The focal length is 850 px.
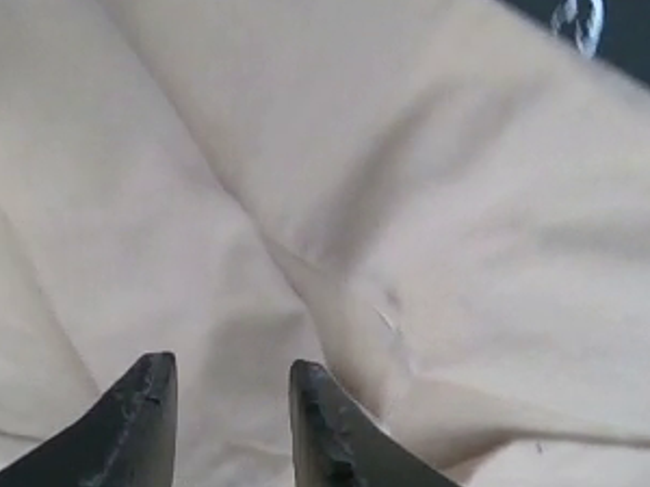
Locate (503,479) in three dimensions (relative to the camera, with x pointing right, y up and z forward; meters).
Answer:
(0.069, -0.093, 0.336)

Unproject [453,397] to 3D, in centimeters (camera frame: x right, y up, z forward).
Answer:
(4.6, -5.6, 31.3)

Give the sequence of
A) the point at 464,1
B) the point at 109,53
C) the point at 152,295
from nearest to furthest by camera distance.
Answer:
the point at 109,53
the point at 152,295
the point at 464,1

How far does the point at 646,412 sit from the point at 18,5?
291mm

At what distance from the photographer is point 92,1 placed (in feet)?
0.725

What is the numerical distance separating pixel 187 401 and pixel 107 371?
0.029 m

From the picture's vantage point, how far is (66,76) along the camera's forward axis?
223 mm

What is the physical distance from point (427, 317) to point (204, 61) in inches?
4.70

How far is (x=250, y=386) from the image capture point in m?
0.274

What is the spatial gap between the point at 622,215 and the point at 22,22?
223 mm

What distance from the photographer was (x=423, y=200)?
11.19 inches

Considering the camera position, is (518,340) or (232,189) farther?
(518,340)

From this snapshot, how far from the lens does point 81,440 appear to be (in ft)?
0.322

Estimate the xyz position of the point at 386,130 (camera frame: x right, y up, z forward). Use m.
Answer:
(0.019, 0.035, 0.271)

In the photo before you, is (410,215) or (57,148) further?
(410,215)

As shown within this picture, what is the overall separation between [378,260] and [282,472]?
0.080 meters

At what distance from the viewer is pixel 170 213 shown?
0.808ft

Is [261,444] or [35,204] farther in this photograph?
[261,444]

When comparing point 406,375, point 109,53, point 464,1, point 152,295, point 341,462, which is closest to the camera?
point 341,462

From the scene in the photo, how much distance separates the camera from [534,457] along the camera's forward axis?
340 mm

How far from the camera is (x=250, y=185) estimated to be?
25.5cm

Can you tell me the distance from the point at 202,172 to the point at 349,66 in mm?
56

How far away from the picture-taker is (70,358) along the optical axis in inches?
9.62
